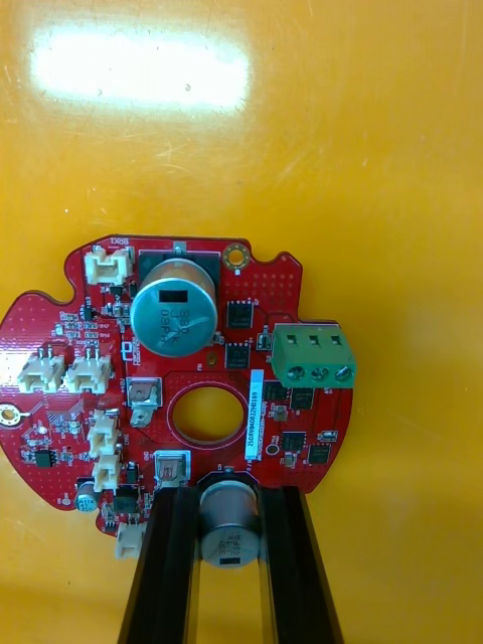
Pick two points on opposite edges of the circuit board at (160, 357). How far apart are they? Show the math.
Physical size ≈ 6.8 cm
Endpoints: (117, 235), (203, 475)
Size in the image = √((203 - 117)² + (475 - 235)²) = 255 px
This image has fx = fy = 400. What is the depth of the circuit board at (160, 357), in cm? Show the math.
Depth = focal length × physical size / size in the image = 400 × 6.8 / 255 = 10.7 cm
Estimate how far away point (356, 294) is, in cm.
10.0
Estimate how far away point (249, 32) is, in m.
0.085
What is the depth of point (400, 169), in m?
0.091
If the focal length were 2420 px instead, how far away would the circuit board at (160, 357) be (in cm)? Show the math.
Depth = focal length × physical size / size in the image = 2420 × 6.8 / 255 = 64.5 cm
